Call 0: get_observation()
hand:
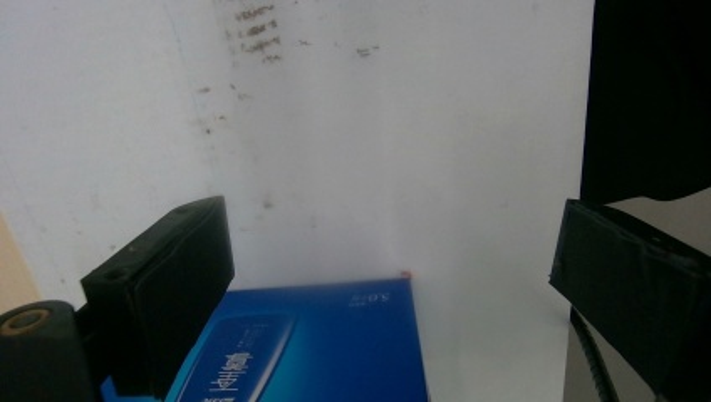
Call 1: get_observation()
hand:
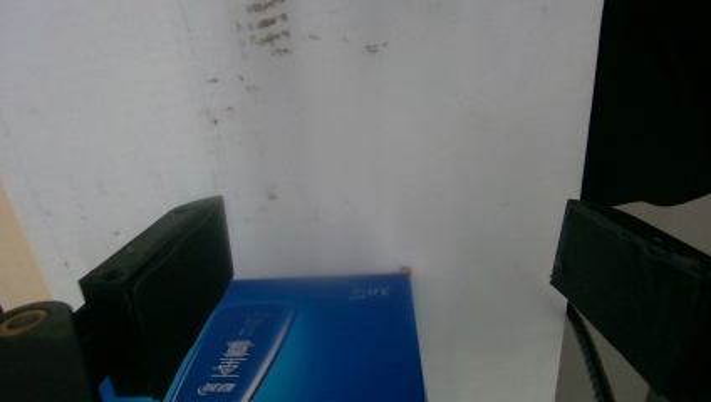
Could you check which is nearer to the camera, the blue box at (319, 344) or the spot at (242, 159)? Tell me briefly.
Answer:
Closer: the blue box at (319, 344)
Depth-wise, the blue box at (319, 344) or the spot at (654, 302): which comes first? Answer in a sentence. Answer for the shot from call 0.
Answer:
The spot at (654, 302) is in front.
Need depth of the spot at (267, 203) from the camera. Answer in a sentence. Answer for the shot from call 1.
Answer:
I'd estimate 31.5 cm.
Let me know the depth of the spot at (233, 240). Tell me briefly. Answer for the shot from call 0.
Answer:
Approximately 32.2 cm.
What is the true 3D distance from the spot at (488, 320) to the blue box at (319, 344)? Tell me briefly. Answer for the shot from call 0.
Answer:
Roughly 17.0 cm in a straight line.
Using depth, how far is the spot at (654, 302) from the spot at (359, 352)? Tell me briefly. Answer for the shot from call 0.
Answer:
About 20.3 cm.
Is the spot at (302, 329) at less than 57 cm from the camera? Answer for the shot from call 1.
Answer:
yes
